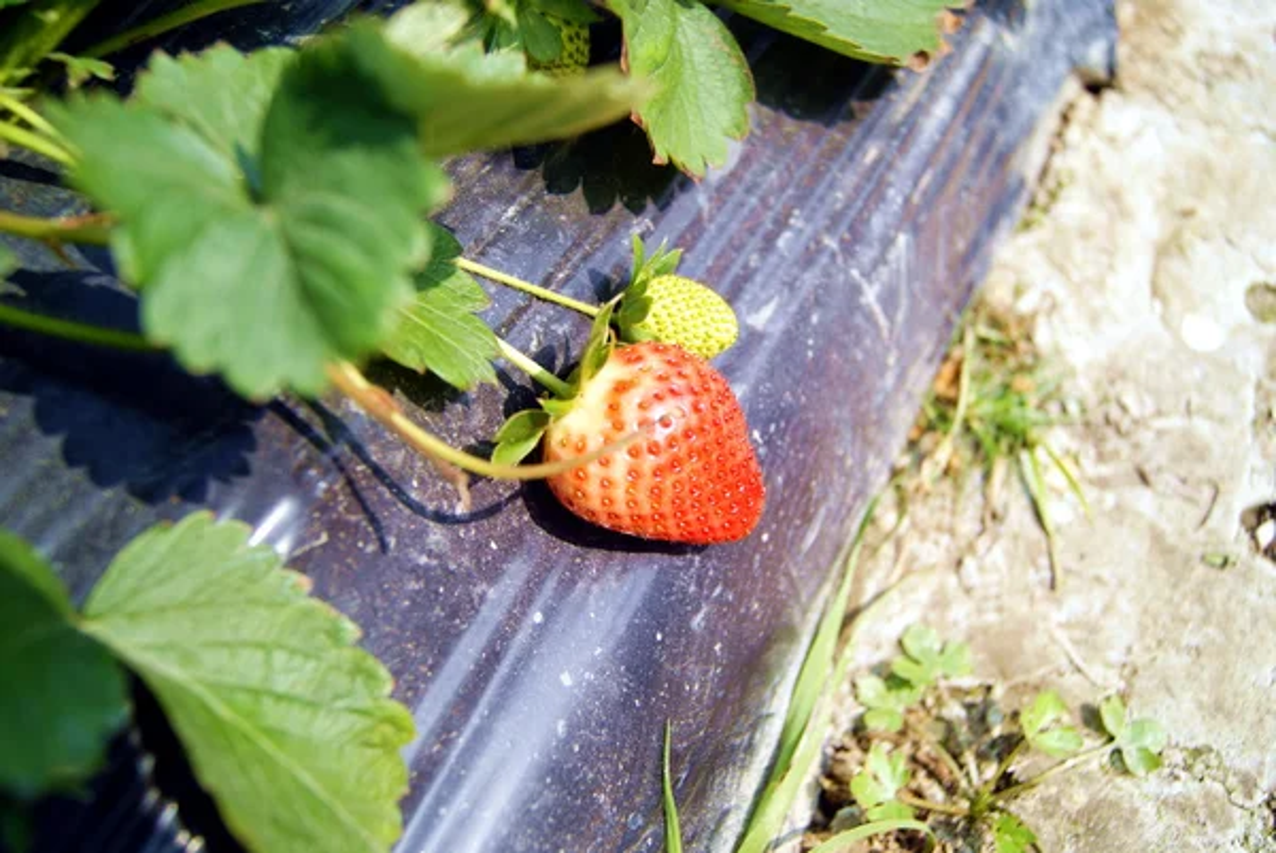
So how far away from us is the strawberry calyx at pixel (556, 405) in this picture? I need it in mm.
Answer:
279 mm.
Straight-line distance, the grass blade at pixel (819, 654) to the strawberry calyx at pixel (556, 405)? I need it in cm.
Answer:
10.2 cm.
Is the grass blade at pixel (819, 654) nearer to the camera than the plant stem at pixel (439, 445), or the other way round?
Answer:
The plant stem.
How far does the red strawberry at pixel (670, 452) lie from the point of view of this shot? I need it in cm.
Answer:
28.3 cm.
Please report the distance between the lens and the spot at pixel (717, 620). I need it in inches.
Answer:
12.5 in.
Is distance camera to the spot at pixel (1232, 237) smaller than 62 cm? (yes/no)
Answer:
Yes.
